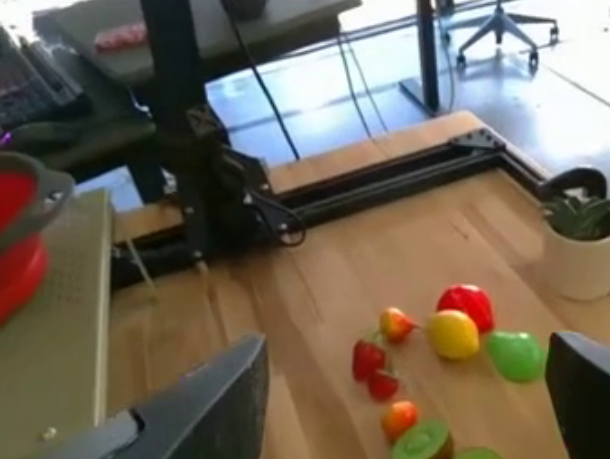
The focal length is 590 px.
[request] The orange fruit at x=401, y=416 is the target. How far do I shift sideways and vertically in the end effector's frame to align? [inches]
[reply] Go 0.8 inches right and 9.4 inches down.
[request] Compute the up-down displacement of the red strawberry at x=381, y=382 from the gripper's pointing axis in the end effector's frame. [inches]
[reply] Nudge it 9.3 inches down.
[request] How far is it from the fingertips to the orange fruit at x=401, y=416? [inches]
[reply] Around 15.3 inches, I'd say.
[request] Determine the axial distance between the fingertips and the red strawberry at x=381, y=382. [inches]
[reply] The red strawberry at x=381, y=382 is 14.0 inches ahead.
